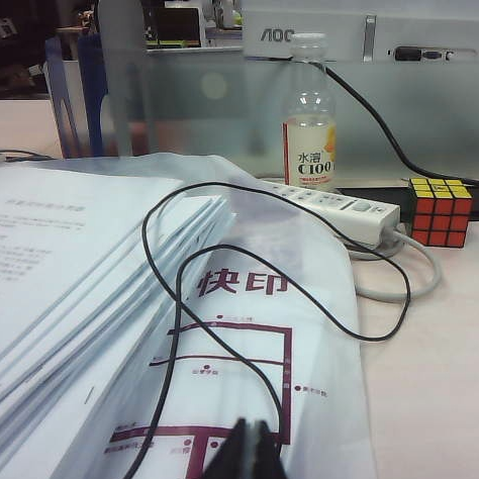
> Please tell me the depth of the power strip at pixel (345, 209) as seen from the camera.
47.9 cm
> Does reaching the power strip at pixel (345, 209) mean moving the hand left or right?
Right
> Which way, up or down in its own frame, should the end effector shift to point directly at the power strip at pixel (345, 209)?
Down
